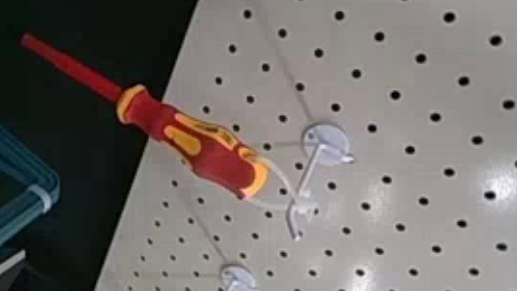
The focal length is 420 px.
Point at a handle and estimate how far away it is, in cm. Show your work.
Location: (220, 158)
Edges: (119, 103), (264, 179)
Apparent size = sqrt((264 - 119)**2 + (179 - 103)**2) = 164 px
Physical size ~ 9.8 cm
Distance = focal length * physical size / apparent size = 420 * 9.8 / 164 = 25.1 cm
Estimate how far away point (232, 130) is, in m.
0.34
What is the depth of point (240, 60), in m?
0.32
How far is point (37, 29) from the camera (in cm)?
40.9
